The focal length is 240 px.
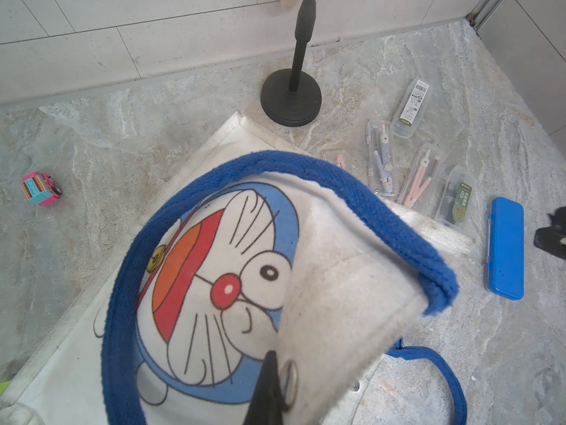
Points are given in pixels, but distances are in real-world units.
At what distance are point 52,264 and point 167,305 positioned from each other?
12.36 inches

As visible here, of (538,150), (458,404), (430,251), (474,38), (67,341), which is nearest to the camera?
(430,251)

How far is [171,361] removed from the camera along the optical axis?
12.2 cm

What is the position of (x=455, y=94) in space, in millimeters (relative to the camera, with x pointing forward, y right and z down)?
(496, 349, -223)

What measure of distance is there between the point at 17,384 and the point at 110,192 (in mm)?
239

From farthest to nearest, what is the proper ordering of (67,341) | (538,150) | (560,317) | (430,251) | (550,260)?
1. (538,150)
2. (550,260)
3. (560,317)
4. (67,341)
5. (430,251)

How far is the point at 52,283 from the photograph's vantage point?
1.021 ft

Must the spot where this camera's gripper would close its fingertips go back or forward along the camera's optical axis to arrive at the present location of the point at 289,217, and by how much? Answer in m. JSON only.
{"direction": "forward", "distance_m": 0.040}

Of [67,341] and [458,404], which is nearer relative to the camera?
[67,341]

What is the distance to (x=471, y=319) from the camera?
0.358m

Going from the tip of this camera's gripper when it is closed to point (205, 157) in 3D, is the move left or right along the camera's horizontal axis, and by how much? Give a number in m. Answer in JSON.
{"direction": "left", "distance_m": 0.127}

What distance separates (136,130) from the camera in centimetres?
39.4

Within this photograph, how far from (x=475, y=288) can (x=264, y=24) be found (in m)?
0.553

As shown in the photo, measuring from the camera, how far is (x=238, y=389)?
11.3 centimetres

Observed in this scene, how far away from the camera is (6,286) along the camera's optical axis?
304mm

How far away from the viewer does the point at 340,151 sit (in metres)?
0.423

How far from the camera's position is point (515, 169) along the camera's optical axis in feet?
1.490

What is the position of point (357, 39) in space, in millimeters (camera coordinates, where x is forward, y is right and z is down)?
(515, 156, -340)

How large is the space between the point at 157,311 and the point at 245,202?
7.6 centimetres

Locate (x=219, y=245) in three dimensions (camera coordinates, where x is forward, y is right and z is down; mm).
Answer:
(136, -37, 18)

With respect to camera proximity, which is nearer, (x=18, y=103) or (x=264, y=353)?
(x=264, y=353)

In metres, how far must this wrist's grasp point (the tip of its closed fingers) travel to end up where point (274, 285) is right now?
0.034

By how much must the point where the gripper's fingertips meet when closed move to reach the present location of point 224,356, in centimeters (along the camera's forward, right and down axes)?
(2.3, -2.8, 1.5)

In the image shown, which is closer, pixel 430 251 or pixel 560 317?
pixel 430 251

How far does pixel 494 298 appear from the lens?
0.373 meters

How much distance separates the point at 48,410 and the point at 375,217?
1.331 feet

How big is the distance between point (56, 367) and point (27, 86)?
0.413 metres
